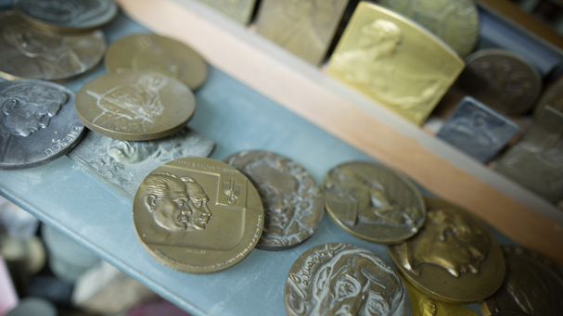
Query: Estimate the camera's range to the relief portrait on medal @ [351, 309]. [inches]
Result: It's roughly 7.9 inches from the lens.
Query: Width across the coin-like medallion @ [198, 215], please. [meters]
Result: Close to 0.063 meters.
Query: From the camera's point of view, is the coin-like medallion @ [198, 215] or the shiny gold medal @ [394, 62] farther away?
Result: The shiny gold medal, it's more distant.
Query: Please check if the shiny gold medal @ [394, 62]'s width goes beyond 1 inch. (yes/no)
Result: Yes.
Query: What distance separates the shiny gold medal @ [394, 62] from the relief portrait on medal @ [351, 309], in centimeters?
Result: Around 14.8 centimeters.
